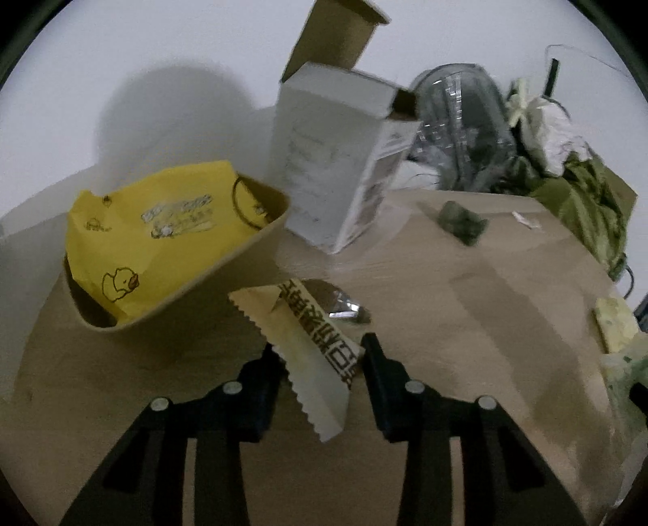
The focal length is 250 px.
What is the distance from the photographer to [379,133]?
13.4cm

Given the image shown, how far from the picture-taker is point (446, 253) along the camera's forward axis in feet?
0.825

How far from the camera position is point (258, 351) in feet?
0.488

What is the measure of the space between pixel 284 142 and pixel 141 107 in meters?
0.280

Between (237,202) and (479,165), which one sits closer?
(237,202)

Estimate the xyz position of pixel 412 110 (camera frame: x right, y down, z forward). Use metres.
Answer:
(0.082, -0.145, 0.173)

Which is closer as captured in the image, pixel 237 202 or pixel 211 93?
pixel 237 202

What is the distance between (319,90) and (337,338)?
0.525 ft

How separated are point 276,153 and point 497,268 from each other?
0.905 ft

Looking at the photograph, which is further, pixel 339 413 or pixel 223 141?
pixel 223 141

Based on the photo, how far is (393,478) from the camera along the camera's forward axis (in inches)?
3.92

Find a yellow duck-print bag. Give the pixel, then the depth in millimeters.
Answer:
[163, 226], 116 millimeters

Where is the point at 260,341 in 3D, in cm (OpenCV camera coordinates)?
(-3.8, 4.3, 15.4)

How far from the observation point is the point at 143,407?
105 mm

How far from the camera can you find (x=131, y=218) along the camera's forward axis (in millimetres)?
109

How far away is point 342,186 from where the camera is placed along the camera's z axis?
0.171 meters

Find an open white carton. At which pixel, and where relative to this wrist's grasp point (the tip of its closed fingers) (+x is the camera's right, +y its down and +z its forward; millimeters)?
(331, 170), offset (9, -110, 38)

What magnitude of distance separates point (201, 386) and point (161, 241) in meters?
0.085

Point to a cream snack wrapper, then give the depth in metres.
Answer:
(299, 323), 0.097 metres

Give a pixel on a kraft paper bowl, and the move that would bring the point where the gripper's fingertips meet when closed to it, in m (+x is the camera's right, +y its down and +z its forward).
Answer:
(244, 268), offset (-0.045, -0.039, 0.013)

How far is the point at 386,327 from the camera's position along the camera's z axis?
0.174m
